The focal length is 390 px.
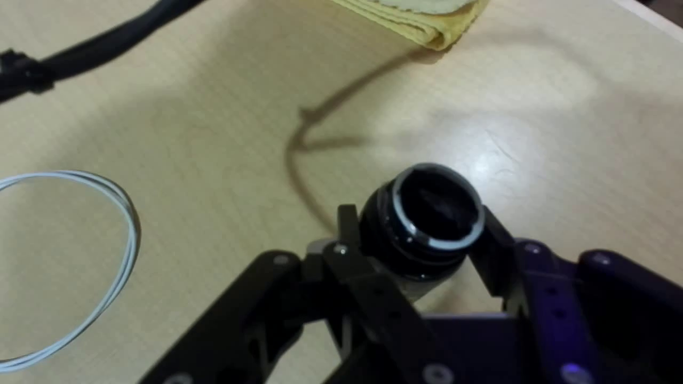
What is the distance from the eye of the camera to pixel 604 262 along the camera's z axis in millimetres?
117

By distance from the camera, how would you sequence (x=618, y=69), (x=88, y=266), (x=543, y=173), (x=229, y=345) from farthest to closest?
(x=618, y=69), (x=543, y=173), (x=88, y=266), (x=229, y=345)

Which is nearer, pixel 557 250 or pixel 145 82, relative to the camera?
pixel 557 250

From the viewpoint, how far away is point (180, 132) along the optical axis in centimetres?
29.8

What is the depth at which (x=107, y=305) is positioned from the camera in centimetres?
25.6

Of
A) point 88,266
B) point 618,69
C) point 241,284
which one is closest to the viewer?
point 241,284

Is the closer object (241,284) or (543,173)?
(241,284)

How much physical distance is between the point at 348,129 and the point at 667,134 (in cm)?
25.1

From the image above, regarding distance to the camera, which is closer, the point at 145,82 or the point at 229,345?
the point at 229,345

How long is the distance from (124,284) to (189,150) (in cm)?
10.3

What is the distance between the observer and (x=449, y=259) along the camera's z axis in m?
0.143

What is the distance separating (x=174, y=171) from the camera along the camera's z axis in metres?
0.288

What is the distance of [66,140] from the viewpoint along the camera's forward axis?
294mm

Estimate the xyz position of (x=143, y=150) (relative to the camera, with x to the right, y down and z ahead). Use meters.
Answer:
(-0.150, -0.032, 0.293)

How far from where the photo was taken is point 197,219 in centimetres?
27.7

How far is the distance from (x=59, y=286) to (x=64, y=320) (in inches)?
0.92

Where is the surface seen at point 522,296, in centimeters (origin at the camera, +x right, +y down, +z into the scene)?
(4.6, 2.7, 10.2)

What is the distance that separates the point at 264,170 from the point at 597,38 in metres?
0.304

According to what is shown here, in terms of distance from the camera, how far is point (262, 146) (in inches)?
11.67

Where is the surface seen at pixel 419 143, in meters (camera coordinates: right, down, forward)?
(0.058, -0.038, 0.301)

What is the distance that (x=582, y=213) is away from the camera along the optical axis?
286 mm

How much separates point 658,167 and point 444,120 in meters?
0.165

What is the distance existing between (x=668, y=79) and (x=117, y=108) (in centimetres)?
44.7
